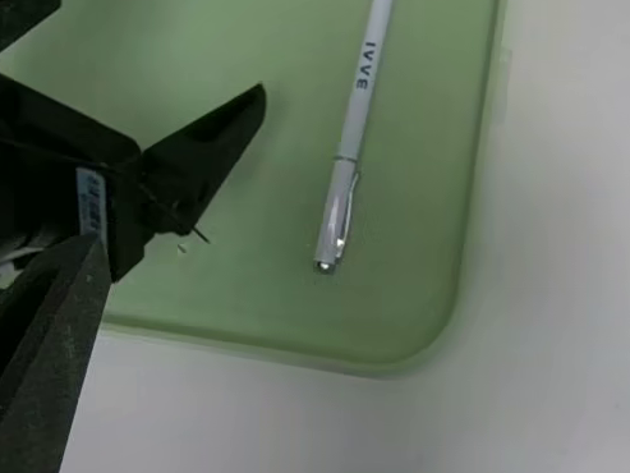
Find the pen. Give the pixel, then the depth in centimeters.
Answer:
(355, 109), 35.5 centimeters

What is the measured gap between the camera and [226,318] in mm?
361

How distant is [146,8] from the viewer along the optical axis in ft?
1.32

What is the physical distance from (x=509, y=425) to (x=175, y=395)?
144mm

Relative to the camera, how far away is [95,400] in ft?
1.23

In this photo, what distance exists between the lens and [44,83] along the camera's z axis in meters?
0.41

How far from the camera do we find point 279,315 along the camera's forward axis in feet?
1.16

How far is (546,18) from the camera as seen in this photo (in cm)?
34.5

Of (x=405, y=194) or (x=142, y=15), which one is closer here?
(x=405, y=194)

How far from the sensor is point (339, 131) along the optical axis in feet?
1.19

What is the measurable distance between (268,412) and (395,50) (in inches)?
6.44

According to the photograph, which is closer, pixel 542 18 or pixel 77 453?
pixel 542 18

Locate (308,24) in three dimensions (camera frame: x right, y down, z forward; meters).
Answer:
(-0.002, -0.093, 0.377)

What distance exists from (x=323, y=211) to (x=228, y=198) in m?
0.05

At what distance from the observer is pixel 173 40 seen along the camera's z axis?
1.300 feet

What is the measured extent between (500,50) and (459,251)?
8.5 cm

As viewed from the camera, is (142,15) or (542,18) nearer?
(542,18)

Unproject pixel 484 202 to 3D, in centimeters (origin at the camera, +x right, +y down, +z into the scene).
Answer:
(6.9, -1.3, 33.7)
